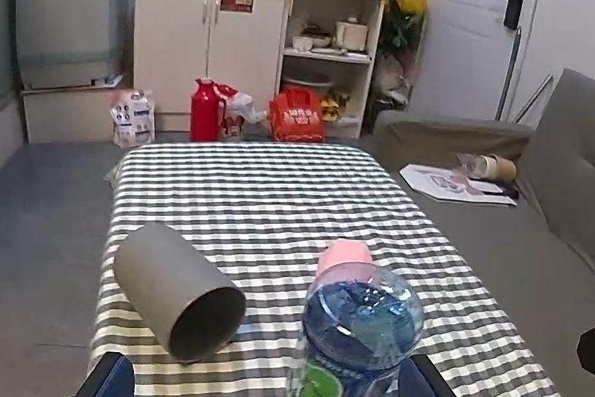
<question>If the gray cup slid sideways at a constant speed, which way, left or right, would get it out of the photo later?</question>
<answer>right</answer>
<question>Which side edge of the image, right or left, would the gray cup reach first if pushed sideways along the shortest route out?</question>
<answer>left</answer>
<question>For the gray cup and the blue bottle at (360,316) to be equally far from the camera by moving only the blue bottle at (360,316), should the blue bottle at (360,316) go away from the camera or toward the camera?</question>
<answer>away from the camera</answer>
